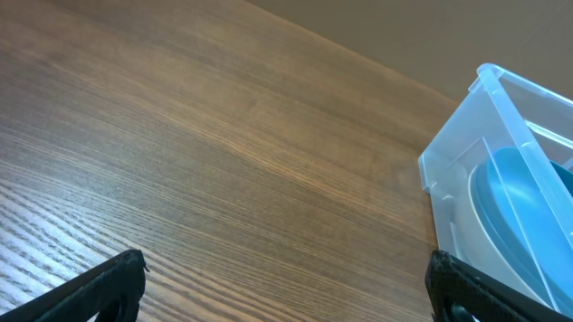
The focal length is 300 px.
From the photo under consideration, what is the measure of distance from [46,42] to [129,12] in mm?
127

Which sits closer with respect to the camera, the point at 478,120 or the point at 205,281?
the point at 205,281

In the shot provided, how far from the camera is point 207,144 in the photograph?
0.30 metres

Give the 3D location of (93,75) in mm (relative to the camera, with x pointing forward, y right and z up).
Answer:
(308, -203, 90)

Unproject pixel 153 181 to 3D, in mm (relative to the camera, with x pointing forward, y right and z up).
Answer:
(250, -113, -17)

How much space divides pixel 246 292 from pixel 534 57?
23.71 inches

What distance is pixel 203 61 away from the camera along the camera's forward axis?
388 millimetres

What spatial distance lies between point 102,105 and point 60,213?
4.73 inches

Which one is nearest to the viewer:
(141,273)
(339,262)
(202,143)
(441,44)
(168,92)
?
(141,273)

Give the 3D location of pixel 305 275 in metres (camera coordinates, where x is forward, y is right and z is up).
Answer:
(0.239, 0.016, -0.093)

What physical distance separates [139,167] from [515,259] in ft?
1.06

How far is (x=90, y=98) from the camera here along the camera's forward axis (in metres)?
0.29

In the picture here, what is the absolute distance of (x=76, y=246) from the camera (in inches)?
7.86

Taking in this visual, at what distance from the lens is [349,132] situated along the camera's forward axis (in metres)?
0.39

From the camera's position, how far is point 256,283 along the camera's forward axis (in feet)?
0.73

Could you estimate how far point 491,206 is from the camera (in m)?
0.26

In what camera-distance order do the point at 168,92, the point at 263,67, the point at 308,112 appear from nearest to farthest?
the point at 168,92 < the point at 308,112 < the point at 263,67

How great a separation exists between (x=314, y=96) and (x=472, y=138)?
0.20m

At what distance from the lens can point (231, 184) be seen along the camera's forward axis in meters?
0.27

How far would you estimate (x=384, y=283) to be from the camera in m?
0.26

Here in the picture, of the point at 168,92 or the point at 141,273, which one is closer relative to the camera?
the point at 141,273

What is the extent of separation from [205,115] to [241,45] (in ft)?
0.58

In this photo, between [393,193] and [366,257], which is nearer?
[366,257]
